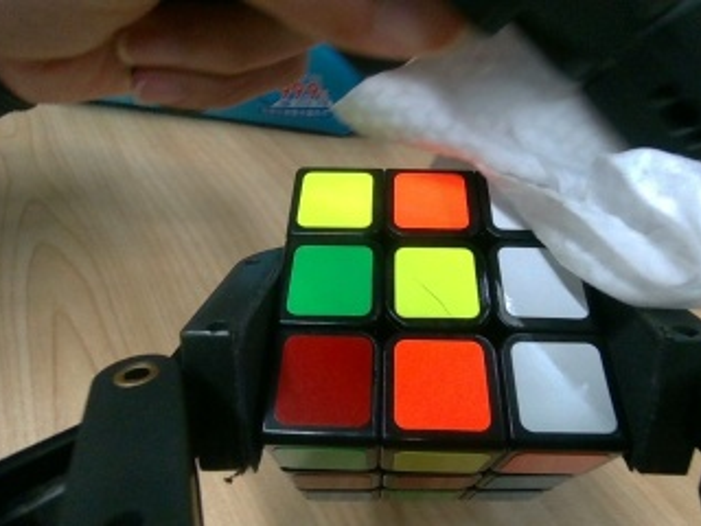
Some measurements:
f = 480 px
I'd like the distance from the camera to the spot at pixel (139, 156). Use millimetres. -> ~249 mm
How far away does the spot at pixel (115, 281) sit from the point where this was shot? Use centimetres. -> ~20.0 cm
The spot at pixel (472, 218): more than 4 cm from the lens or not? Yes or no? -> yes
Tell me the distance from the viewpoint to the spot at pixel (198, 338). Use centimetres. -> ~6.8 cm
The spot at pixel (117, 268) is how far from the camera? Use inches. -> ~8.0 in
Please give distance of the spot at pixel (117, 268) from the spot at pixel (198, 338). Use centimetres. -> ~15.7 cm
